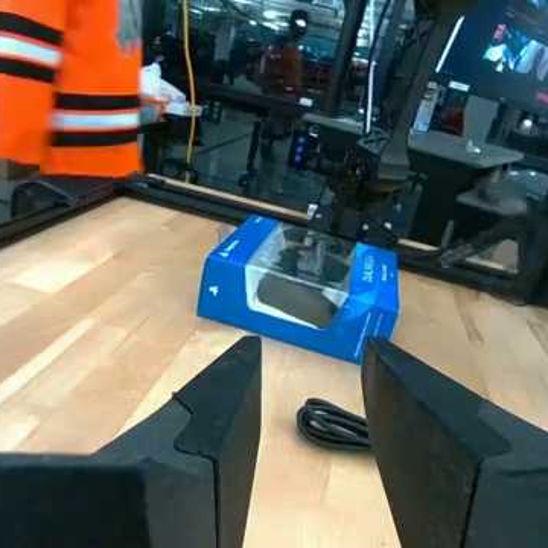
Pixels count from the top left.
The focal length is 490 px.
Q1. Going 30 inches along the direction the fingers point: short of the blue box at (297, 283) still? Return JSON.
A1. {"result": false}

